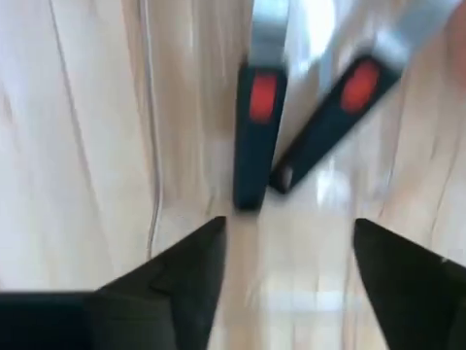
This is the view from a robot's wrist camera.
1. Seen from behind a backlit sign showing this photo, does the black handle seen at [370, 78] appear to the right or left of the silver blade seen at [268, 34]?
left
2. Which way, right or left, should a helper shove the black handle, as seen by the camera, so the gap between it and the gripper grows?
right
